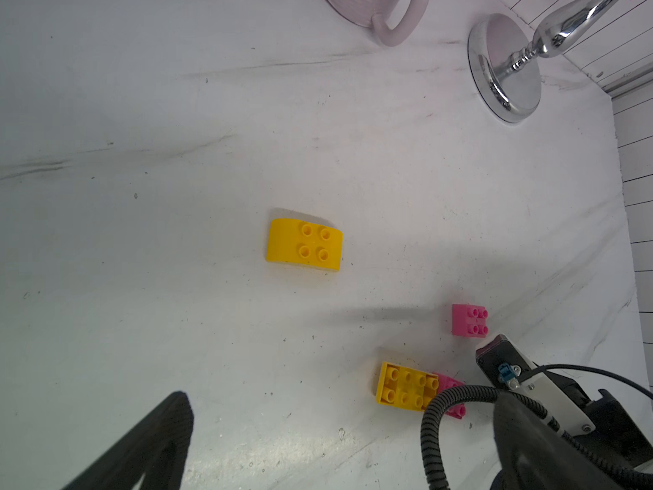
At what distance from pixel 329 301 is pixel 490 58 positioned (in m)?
0.377

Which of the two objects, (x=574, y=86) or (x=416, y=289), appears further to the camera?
(x=574, y=86)

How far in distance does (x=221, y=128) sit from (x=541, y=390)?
1.036ft

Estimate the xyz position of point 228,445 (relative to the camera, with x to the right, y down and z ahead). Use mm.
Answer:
(-66, 128, 199)

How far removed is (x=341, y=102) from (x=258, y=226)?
14.3cm

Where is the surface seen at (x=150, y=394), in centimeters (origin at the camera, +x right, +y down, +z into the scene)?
(-10.9, 8.7, 18.4)

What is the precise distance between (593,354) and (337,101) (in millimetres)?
551

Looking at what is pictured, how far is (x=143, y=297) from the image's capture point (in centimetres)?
18.9

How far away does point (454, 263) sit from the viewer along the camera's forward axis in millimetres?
322

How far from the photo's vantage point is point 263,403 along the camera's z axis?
212 mm

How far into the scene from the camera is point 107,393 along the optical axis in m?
0.176

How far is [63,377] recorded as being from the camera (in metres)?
0.168

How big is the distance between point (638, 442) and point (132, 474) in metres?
0.333

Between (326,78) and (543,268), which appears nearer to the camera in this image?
(326,78)

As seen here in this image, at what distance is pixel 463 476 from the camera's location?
287 mm

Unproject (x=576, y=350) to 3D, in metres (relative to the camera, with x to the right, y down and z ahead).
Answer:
(0.392, 0.154, 0.420)

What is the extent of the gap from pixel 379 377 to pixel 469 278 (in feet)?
0.545

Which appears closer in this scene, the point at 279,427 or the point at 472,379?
the point at 279,427

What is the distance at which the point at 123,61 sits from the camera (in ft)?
0.659

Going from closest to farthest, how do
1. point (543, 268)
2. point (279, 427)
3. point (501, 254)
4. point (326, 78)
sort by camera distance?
point (279, 427) < point (326, 78) < point (501, 254) < point (543, 268)

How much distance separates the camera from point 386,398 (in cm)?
23.4

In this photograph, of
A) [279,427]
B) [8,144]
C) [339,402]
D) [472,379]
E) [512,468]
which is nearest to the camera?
[512,468]

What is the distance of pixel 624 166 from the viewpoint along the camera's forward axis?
1.987 feet
